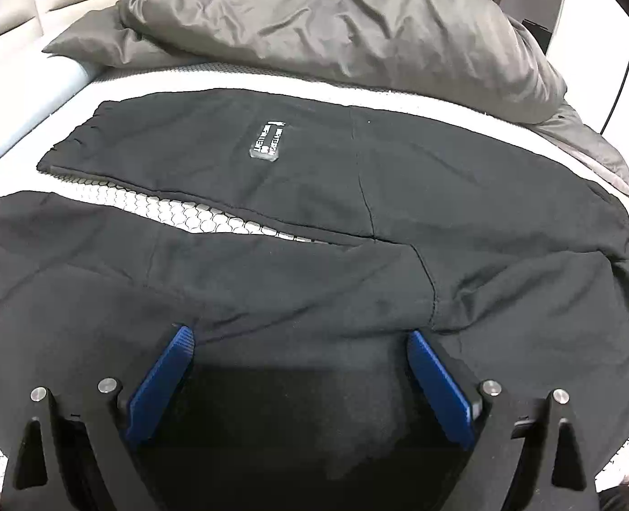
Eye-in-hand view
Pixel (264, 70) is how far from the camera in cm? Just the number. 43.5
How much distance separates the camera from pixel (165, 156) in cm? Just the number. 21.3
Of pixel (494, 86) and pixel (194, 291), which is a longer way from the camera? pixel (494, 86)
